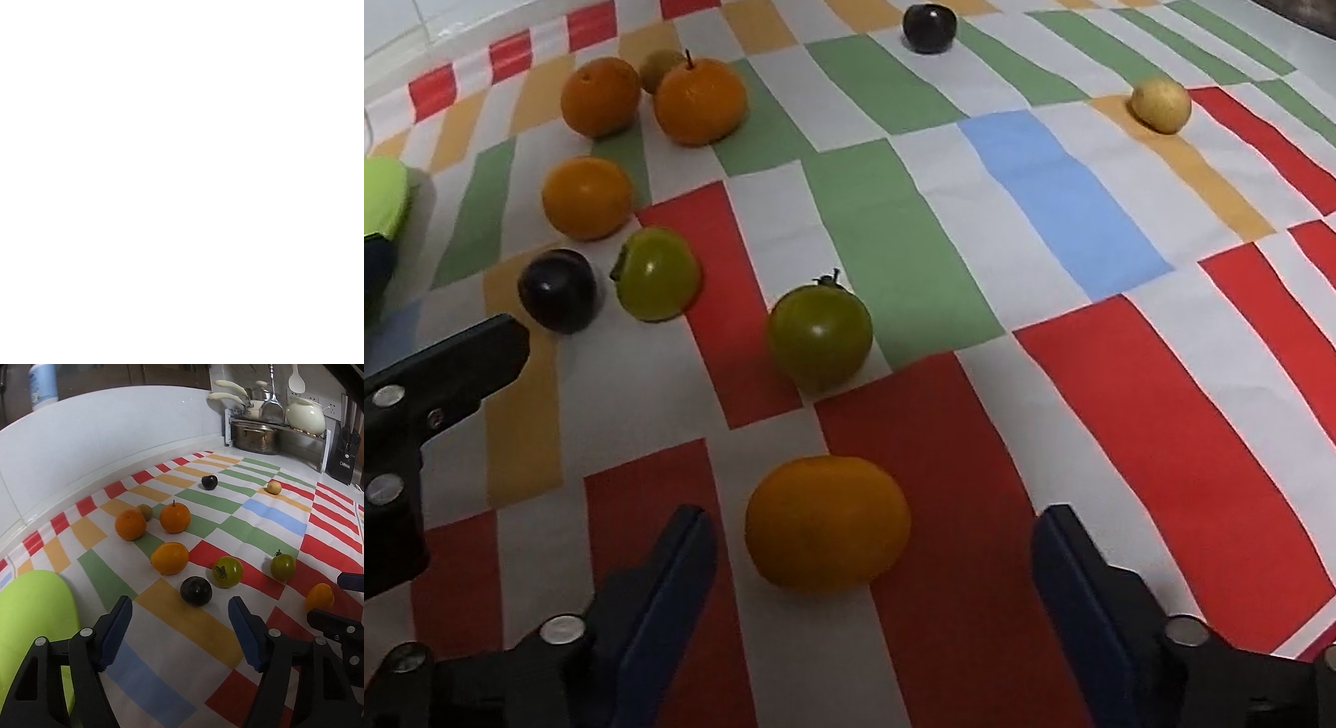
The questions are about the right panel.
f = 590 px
(1) the green tomato at <818, 336> how wide
I need it in m. Just the number.
Solution: 0.027
(2) How far does the camera sit from the green tomato at <818, 336>? I need it in m. Just the number.
Solution: 0.147
